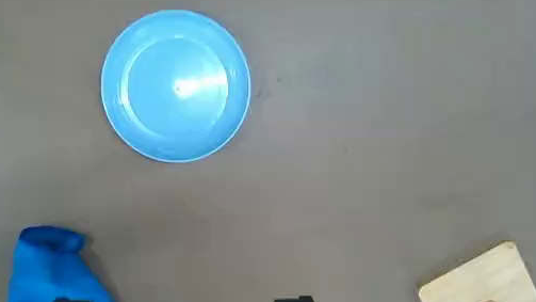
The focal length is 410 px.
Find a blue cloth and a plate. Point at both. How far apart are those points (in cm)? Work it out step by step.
Blue cloth: at (49, 267), depth ≈ 56.2 cm
Plate: at (174, 81), depth ≈ 56.4 cm
Offset across the image ≈ 30.6 cm
Depth offset = 56.4 - 56.2 = 0.2 cm
Total distance = √(offset across the image² + depth offset²) = √(30.6² + 0.2²) = 30.6 cm
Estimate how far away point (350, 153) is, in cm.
58.9
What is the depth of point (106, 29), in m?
0.555
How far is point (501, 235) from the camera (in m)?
0.615
